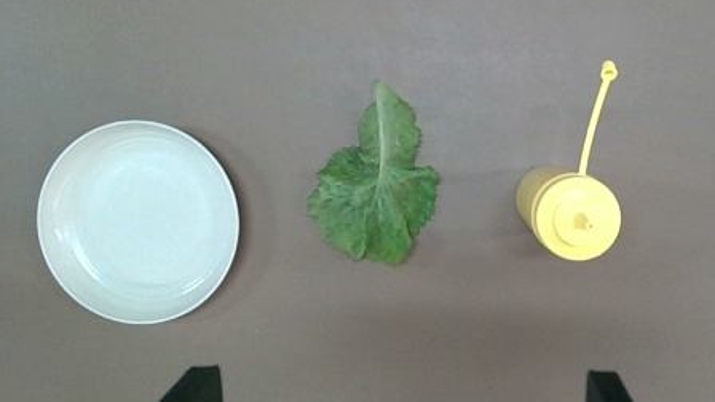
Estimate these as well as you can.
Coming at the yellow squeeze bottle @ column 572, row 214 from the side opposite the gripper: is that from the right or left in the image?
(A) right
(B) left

(A)

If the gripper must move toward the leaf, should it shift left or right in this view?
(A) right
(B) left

(B)

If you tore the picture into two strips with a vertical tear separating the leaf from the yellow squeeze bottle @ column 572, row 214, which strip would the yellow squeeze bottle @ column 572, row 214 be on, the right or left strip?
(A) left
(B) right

(B)

